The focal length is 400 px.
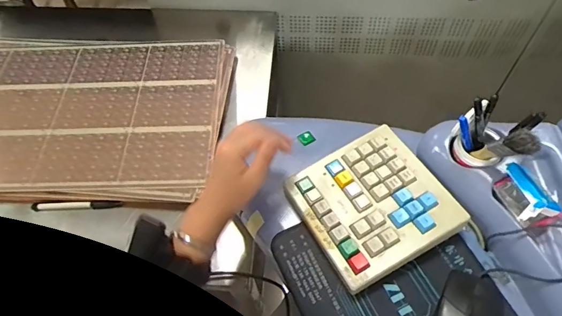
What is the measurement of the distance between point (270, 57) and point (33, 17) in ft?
1.84

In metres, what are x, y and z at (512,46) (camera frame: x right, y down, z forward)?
(0.542, -0.261, 0.932)

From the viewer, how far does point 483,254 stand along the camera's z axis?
0.46m

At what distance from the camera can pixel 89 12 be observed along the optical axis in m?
0.93

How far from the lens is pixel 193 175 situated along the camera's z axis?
63.3 cm

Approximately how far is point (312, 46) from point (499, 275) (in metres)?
0.68

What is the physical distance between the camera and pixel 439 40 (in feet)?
3.04

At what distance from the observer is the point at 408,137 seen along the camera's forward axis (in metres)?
0.56

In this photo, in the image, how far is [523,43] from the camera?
0.92 metres

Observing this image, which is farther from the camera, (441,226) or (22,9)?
(22,9)

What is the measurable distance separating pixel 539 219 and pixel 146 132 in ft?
1.90

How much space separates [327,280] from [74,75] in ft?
2.02

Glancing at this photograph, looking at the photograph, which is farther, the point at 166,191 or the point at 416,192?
the point at 166,191

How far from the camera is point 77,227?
62.6cm

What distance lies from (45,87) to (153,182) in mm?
323

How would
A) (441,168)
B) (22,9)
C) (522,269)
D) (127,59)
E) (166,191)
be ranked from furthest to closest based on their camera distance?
(22,9) > (127,59) > (166,191) > (441,168) > (522,269)

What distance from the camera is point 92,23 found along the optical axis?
917mm

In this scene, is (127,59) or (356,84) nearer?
(127,59)

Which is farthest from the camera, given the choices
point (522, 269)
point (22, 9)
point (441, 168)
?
point (22, 9)

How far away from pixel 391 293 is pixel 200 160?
0.36m

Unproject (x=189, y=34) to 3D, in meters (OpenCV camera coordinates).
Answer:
(-0.216, -0.292, 0.942)

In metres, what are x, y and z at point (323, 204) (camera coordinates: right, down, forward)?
(0.051, 0.055, 0.476)

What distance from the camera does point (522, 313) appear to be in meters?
0.42
